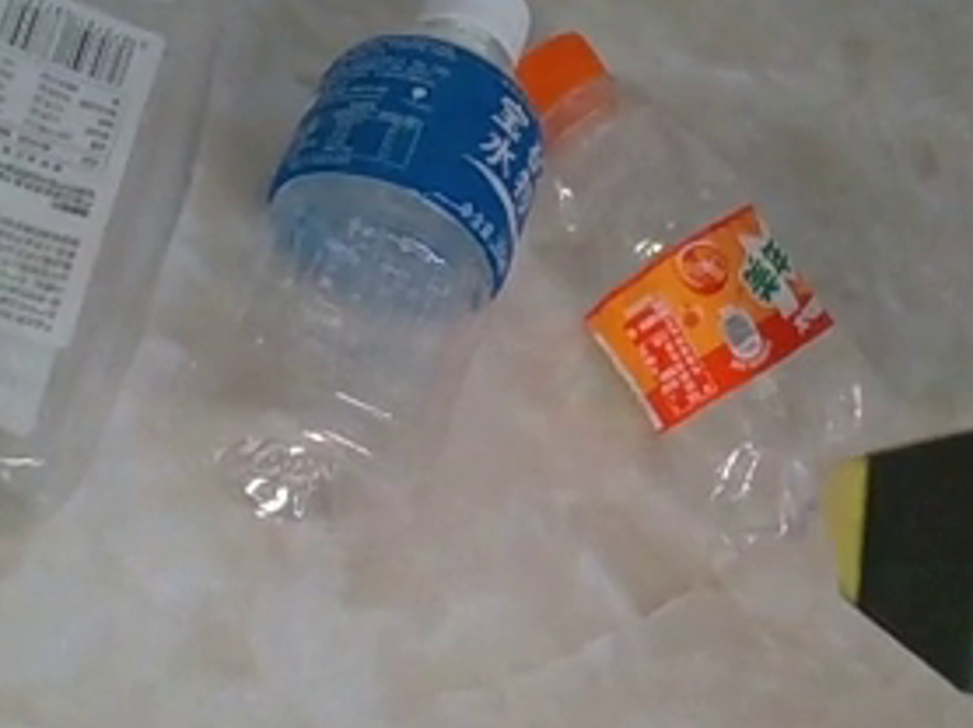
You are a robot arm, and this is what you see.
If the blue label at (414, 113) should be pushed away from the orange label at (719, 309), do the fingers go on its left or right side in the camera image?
Right.
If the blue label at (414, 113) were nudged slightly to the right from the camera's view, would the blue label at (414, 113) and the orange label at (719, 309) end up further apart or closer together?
Closer together.
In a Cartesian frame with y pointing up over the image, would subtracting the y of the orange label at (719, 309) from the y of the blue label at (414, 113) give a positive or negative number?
Positive.
